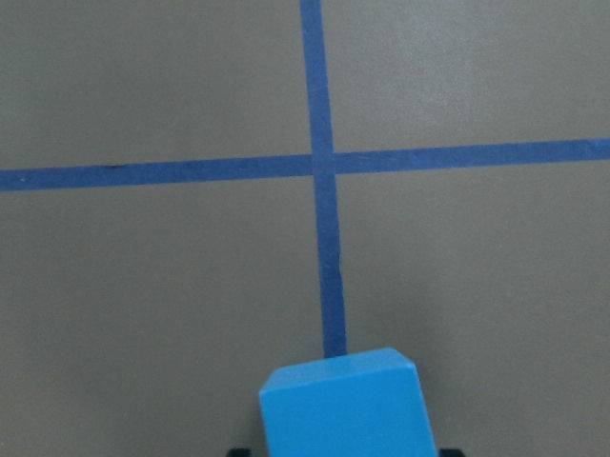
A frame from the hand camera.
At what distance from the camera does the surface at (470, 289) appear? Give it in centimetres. 19.0 cm
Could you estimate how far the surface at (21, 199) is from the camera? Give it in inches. 7.8 in
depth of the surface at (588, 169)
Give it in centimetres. 19.7 cm
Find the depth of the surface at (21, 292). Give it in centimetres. 19.1 cm
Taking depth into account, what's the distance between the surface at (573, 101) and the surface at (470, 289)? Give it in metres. 0.101 m
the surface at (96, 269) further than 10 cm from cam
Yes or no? yes
